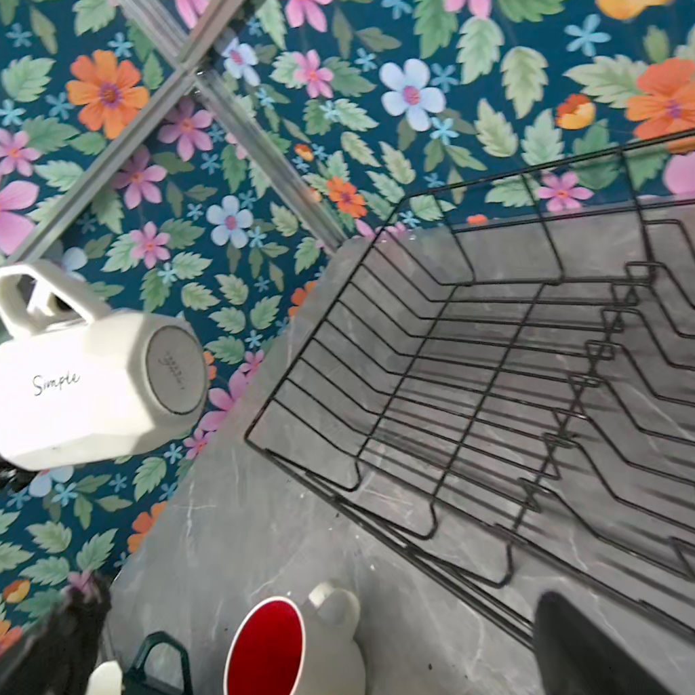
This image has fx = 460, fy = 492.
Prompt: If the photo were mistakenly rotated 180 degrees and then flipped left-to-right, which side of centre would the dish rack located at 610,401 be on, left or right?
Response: right

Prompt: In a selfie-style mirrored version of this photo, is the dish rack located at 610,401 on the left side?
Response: yes

